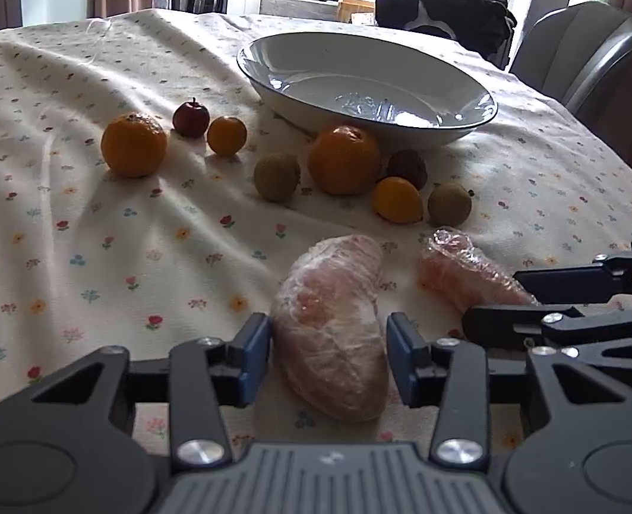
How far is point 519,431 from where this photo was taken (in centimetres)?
15.0

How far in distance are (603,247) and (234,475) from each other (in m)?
0.285

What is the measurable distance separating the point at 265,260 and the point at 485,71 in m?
0.454

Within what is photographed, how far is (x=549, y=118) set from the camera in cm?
41.4

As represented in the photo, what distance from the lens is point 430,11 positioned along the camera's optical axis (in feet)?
3.825

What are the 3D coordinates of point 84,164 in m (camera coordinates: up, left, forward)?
(0.054, 0.144, 0.242)

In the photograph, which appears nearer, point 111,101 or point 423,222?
point 423,222

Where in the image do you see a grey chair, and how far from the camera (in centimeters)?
[582, 50], 89.2 centimeters

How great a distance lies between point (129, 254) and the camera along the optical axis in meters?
0.195

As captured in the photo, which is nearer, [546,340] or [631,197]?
[546,340]

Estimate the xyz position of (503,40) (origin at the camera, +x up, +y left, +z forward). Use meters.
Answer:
(0.671, -0.593, 1.178)

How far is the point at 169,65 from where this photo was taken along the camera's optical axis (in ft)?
1.242

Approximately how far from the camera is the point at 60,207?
0.210 meters

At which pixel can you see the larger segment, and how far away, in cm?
(332,344), 15.5 cm

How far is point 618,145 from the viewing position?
1.108 metres

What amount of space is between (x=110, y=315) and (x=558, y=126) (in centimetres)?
44.6

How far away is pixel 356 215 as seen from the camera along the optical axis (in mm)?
240

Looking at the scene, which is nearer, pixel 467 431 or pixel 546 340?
pixel 467 431

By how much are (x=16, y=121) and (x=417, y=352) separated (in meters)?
0.320
